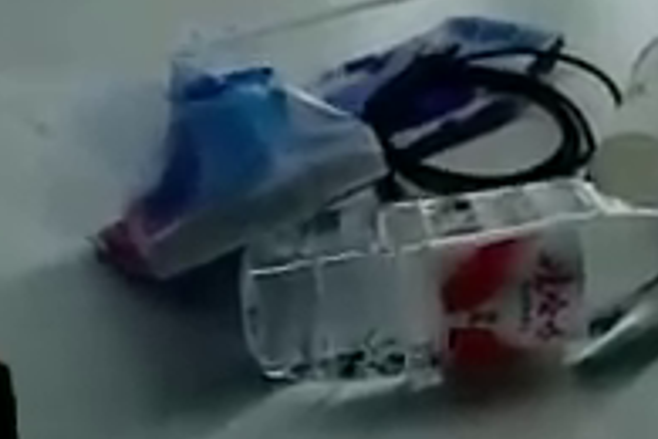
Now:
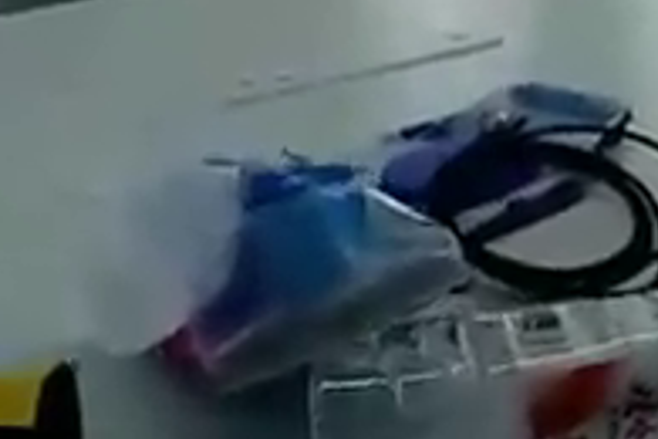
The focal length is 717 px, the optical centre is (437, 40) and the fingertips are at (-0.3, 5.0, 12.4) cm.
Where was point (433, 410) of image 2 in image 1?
[353, 289]
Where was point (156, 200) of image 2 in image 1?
[99, 109]
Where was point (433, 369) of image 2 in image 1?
[352, 250]
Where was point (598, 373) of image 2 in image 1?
[506, 248]
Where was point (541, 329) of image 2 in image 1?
[454, 212]
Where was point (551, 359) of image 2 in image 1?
[462, 238]
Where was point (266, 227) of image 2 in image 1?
[198, 121]
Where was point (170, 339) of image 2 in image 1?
[111, 229]
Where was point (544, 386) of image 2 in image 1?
[455, 262]
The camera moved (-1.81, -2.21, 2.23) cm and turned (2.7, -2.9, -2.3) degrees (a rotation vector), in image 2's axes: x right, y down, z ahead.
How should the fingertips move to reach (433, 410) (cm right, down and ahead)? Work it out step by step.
In image 1: (353, 289)
Lens distortion: too large to triangulate
Estimated depth ≈ 19.5 cm
Right of the camera ≈ -0.1 cm
Down from the camera ≈ 11.1 cm
Offset = (right, down, depth) - fingertips = (-0.1, 11.1, 19.5) - (-0.3, 5.0, 12.4) = (0.2, 6.1, 7.1) cm
Would closing now pinch that exact spot? no
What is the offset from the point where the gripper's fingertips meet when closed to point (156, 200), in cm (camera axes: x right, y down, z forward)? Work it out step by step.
In image 1: (99, 109)
Lens distortion: too large to triangulate
Estimated depth ≈ 22.3 cm
Right of the camera ≈ -9.4 cm
Down from the camera ≈ 5.4 cm
Offset = (right, down, depth) - fingertips = (-9.4, 5.4, 22.3) - (-0.3, 5.0, 12.4) = (-9.1, 0.4, 9.9) cm
Would closing now pinch that exact spot? no
